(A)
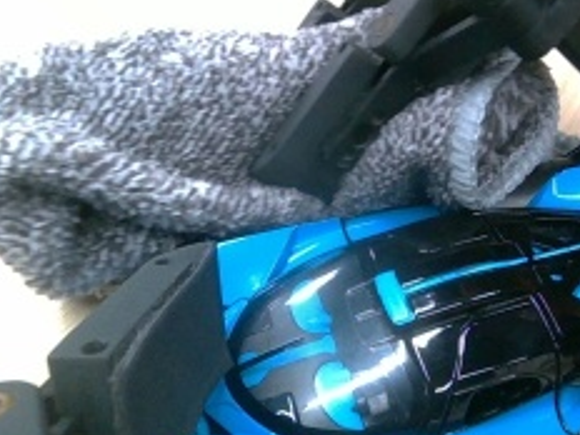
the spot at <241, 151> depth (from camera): 0.128 m.
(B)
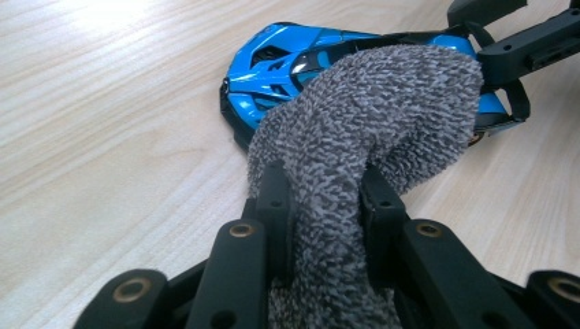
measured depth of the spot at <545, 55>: 0.137 m.
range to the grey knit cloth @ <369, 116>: 0.081 m.
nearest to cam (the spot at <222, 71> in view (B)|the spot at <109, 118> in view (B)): The spot at <109, 118> in view (B).
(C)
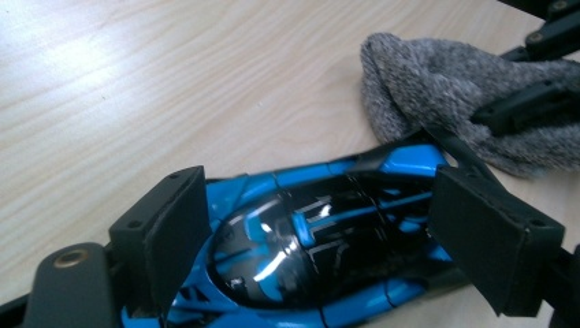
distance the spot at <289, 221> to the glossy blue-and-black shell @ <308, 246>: 0.011 m.
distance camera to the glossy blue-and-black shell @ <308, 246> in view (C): 0.102 m.
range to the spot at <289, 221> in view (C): 0.107 m.
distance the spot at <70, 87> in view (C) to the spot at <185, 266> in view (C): 0.150 m.
